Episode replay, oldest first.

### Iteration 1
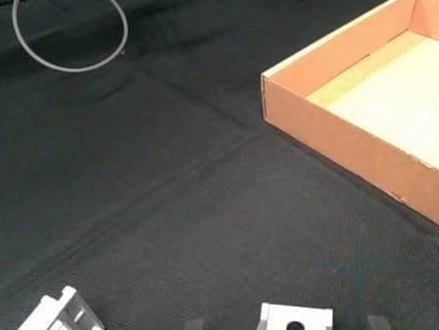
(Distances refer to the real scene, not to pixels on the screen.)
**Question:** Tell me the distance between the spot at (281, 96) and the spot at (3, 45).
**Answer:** From the spot at (281, 96) to the spot at (3, 45) it is 313 millimetres.

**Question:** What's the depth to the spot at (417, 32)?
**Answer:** The spot at (417, 32) has a depth from the camera of 381 millimetres.

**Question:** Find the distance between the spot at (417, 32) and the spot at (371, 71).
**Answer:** The straight-line distance between the spot at (417, 32) and the spot at (371, 71) is 87 millimetres.


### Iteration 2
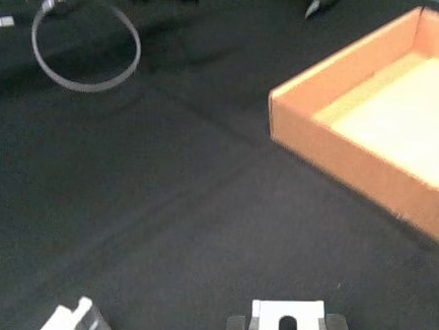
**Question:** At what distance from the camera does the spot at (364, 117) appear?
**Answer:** Along the camera's viewing axis, the spot at (364, 117) is 325 millimetres out.

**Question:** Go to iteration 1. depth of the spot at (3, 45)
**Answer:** Measured from the camera, the spot at (3, 45) is 434 millimetres away.

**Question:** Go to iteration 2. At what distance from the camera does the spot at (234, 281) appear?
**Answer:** Seen from the camera, the spot at (234, 281) lies at a depth of 227 millimetres.

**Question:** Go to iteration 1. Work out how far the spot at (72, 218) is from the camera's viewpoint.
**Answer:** Measured from the camera, the spot at (72, 218) is 261 millimetres away.

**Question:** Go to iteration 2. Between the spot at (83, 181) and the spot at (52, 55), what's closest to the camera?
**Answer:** Depth-wise, of the spot at (83, 181) and the spot at (52, 55), the nearer is the spot at (83, 181).

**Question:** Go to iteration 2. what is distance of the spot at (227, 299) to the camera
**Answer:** The spot at (227, 299) has a depth from the camera of 219 millimetres.

